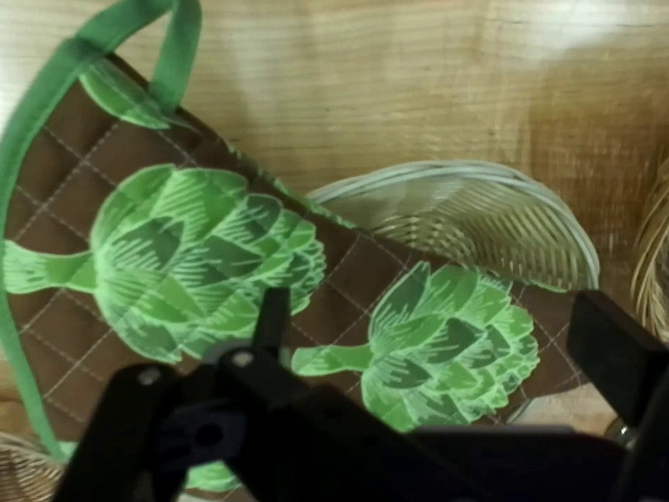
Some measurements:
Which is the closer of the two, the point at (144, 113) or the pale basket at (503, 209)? The point at (144, 113).
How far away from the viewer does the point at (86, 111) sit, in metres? 0.151 metres.
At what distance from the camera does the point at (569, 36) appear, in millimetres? 231 millimetres.
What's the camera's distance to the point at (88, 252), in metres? 0.169 metres.
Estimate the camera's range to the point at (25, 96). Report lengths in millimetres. 149 millimetres.
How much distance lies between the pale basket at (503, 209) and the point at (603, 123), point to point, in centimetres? 7.0 centimetres.
